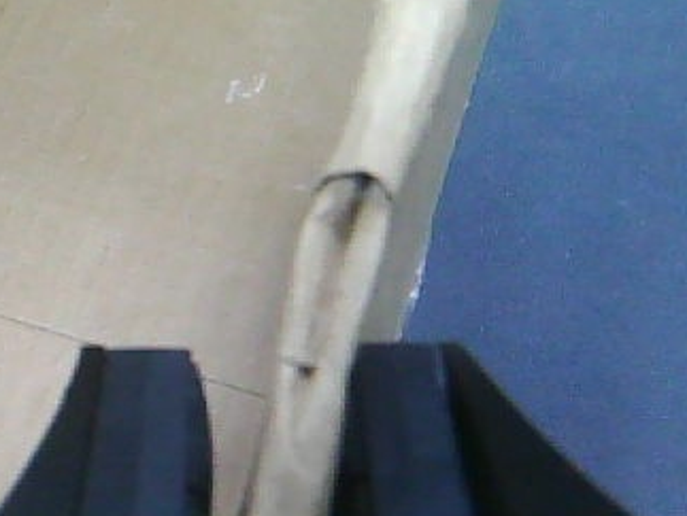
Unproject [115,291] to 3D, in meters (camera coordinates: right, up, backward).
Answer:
(-0.064, -0.010, -0.297)

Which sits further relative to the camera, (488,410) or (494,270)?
(494,270)

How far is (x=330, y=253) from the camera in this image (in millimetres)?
103

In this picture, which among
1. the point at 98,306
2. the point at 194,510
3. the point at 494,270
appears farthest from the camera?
the point at 494,270

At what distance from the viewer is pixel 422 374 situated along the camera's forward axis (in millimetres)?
102

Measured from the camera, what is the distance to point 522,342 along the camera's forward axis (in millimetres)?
466

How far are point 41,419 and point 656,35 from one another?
1.292 ft

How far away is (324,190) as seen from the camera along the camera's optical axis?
10.4cm

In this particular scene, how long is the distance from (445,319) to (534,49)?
157mm

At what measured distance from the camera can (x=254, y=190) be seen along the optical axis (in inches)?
12.55

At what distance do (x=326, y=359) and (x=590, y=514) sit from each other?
0.029 meters

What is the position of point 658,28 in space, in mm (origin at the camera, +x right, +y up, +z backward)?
(163, 120, -554)

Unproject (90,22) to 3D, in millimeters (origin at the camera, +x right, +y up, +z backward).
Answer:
(-80, 75, -324)

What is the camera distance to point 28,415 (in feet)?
0.940

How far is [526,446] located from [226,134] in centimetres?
23.9

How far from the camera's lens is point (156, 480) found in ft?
0.288

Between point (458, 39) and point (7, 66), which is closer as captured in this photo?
point (458, 39)

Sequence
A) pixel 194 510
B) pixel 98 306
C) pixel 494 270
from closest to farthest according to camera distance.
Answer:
pixel 194 510 → pixel 98 306 → pixel 494 270

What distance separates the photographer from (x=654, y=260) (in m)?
0.501

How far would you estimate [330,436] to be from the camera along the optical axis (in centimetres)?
9.9

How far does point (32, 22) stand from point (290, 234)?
0.350 ft

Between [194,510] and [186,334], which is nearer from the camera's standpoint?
[194,510]

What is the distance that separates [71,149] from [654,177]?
0.311 m
